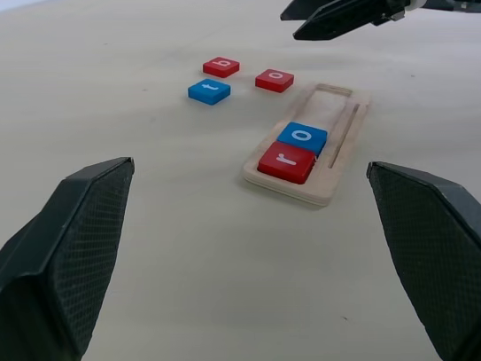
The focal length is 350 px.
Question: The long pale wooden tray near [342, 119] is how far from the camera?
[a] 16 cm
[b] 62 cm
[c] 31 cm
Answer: c

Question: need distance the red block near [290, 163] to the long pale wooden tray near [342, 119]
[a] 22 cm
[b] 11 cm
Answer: b

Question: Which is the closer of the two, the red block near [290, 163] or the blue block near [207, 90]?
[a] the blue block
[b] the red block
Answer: b

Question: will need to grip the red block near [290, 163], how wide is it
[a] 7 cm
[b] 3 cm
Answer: b

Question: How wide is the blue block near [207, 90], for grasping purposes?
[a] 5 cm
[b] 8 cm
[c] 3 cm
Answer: c

